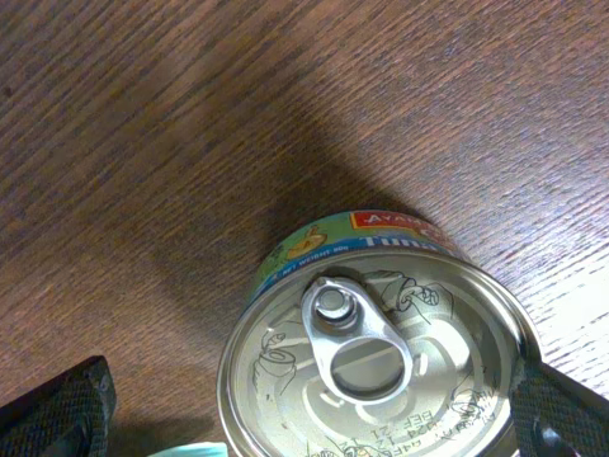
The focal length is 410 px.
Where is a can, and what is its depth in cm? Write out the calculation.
Location: (383, 335)
Endpoints: (232, 333), (536, 333)
Size in the image = 536 - 232 = 304 px
Real size ~ 6.8 cm
Depth = focal length * real size / size in the image = 410 * 6.8 / 304 = 9.2 cm
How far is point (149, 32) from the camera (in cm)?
10.6
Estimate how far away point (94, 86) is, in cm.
11.1
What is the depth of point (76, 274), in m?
0.13
